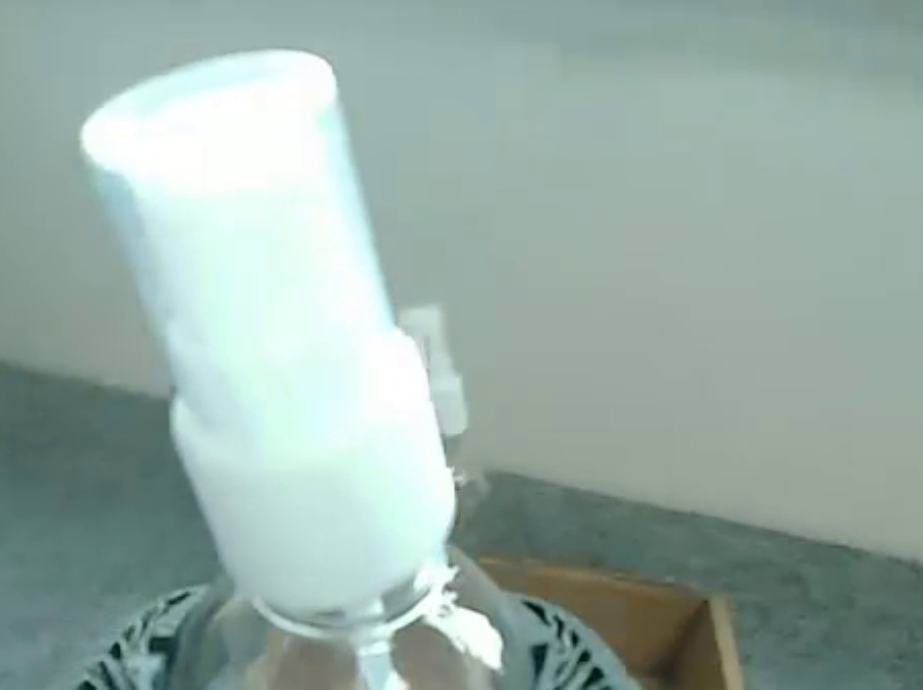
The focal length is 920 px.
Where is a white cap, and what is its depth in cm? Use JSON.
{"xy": [308, 442], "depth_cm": 7.8}
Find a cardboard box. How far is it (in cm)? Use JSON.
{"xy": [671, 631], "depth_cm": 34.8}
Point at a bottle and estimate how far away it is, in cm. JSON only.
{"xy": [353, 678], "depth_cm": 9.6}
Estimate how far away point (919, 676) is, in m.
0.369
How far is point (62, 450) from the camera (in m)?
0.468
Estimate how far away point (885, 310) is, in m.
0.396
